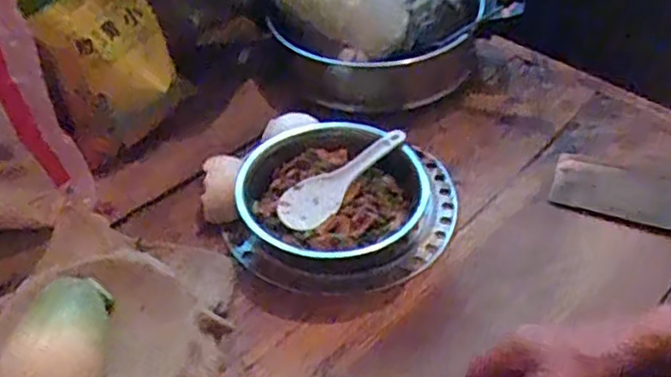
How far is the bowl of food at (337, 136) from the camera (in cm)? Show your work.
Edges: (234, 189), (430, 189)
Actual size ≈ 23.7 cm
Size in pixels = 430 − 234 = 196 px
Focal length ≈ 670 px
Depth = focal length × actual size ÷ size in pixels = 670 × 23.7 ÷ 196 = 81.0 cm
